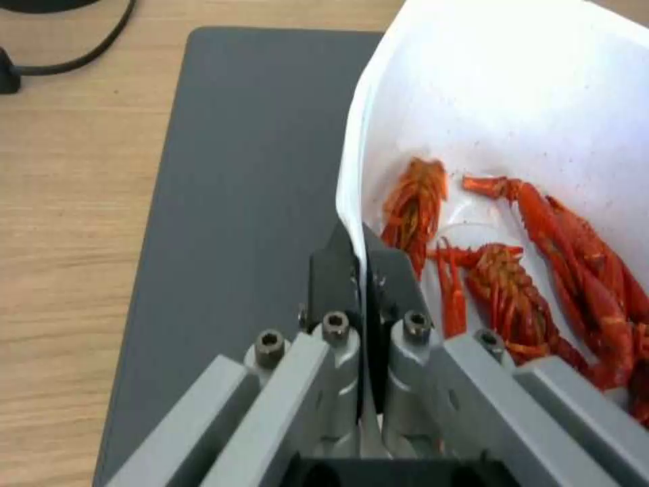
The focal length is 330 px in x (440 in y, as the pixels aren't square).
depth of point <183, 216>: 23.1 centimeters.
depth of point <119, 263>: 21.2 centimeters.
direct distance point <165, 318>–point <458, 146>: 21.4 centimeters.
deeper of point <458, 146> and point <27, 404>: Point <458, 146>.
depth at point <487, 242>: 23.1 centimeters.
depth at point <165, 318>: 19.7 centimeters.
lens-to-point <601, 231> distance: 22.2 centimeters.
